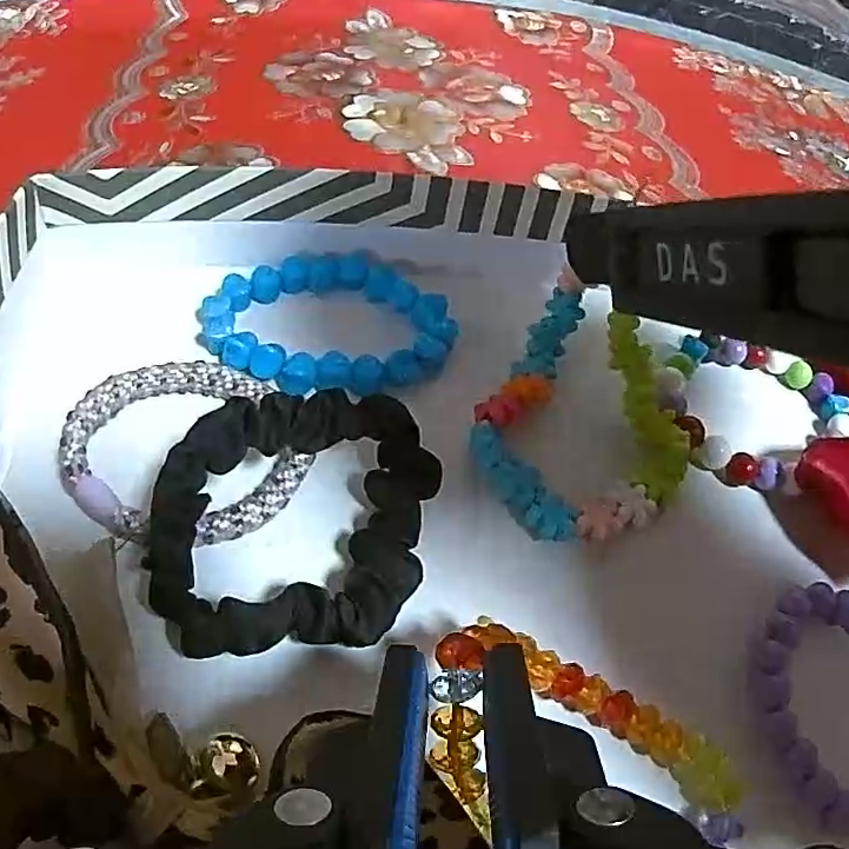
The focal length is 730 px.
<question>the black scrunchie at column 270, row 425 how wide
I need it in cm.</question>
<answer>Somewhere near 6.2cm.</answer>
